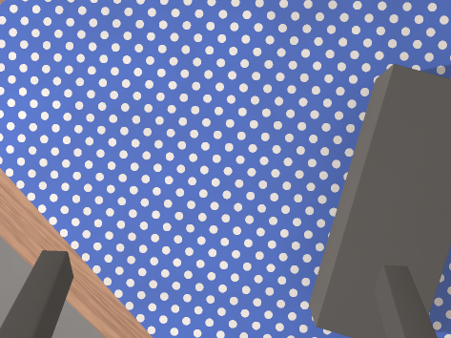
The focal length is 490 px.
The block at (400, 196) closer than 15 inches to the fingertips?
Yes.
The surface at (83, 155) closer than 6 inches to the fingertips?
No.
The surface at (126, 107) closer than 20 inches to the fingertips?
Yes.
